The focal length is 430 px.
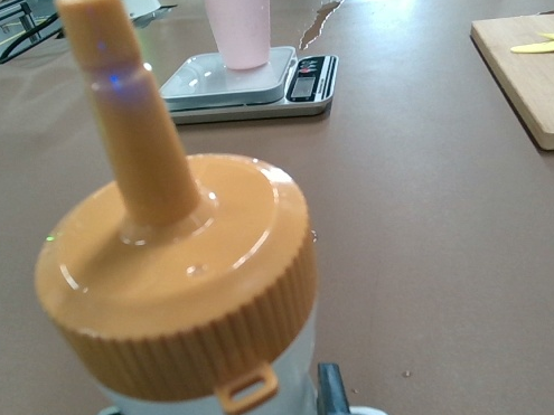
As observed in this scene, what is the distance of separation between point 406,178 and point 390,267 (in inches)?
4.14

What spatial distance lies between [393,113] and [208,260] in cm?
41.3

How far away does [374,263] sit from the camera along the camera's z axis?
285 mm

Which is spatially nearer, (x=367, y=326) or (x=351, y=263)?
(x=367, y=326)

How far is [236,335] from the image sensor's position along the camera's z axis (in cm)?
7.3

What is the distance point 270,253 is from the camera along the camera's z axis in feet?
0.249

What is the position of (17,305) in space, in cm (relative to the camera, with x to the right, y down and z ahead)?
(-18.4, 7.0, 30.5)

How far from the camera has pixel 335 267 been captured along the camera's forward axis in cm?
28.7

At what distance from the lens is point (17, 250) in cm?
35.9

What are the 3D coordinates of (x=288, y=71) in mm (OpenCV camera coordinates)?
(14, -163, 526)

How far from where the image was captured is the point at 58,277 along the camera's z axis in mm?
76

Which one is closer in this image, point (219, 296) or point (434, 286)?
point (219, 296)

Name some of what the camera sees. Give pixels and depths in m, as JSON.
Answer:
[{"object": "sauce", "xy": [196, 328], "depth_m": 0.069}]

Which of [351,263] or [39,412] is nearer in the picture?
[39,412]

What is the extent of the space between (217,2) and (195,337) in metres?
0.459

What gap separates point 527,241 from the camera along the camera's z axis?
0.279m

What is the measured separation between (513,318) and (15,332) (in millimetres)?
310

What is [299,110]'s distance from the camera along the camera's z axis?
46.6 centimetres
